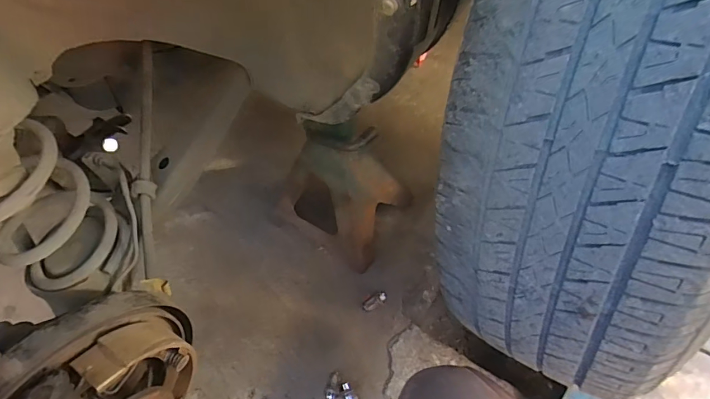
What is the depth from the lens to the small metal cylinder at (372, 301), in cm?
82.4
